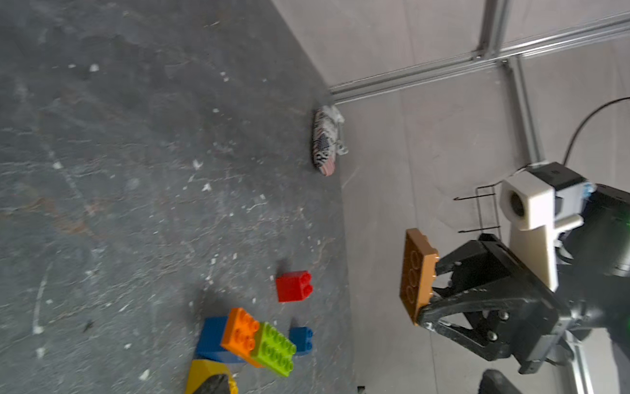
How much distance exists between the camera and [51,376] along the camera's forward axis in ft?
0.675

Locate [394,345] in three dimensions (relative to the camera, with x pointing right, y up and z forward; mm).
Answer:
(196, -340, 763)

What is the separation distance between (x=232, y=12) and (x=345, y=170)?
1.645 feet

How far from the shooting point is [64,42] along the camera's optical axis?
0.811ft

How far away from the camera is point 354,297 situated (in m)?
0.821

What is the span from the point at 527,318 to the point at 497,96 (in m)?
0.695

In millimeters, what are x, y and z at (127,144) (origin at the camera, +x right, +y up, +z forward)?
(-146, 38, 279)

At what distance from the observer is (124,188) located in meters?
0.270

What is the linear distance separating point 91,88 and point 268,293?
0.280 m

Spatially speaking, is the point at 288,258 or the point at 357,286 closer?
the point at 288,258

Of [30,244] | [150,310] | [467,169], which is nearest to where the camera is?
[30,244]

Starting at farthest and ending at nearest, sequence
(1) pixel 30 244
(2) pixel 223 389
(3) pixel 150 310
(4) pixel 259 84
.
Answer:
1. (4) pixel 259 84
2. (3) pixel 150 310
3. (1) pixel 30 244
4. (2) pixel 223 389

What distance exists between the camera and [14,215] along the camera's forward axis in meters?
0.205

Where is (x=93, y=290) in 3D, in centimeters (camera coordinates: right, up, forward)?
(-14.7, -6.0, 23.6)

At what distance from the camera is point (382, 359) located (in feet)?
2.522

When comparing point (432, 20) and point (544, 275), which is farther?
point (432, 20)

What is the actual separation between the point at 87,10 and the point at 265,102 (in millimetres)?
260

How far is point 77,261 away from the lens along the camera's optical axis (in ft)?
0.753

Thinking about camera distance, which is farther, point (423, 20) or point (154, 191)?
point (423, 20)

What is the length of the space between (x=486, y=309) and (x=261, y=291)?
27.6cm

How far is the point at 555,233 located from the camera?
0.699ft

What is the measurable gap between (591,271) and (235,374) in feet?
1.185

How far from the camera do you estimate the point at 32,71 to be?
22.6 cm
